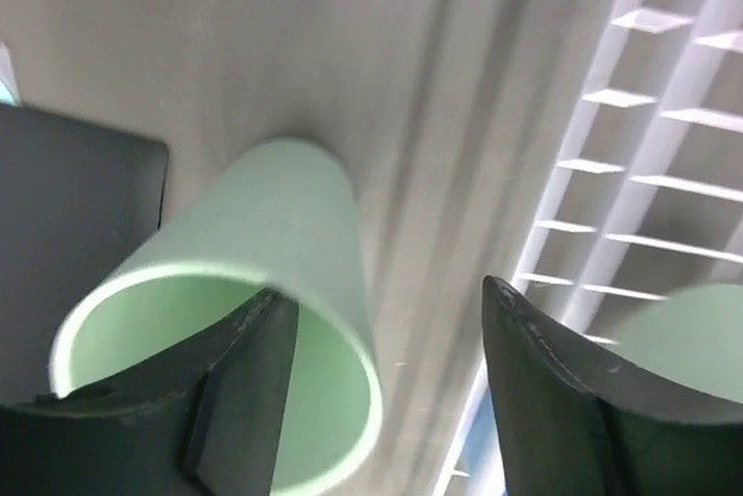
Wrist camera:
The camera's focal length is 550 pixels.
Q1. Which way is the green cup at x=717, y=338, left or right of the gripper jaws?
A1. right

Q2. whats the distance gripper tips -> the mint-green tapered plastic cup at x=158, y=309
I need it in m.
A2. approx. 0.079 meters

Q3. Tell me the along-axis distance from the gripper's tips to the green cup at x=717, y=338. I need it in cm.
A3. approx. 2.0 centimeters

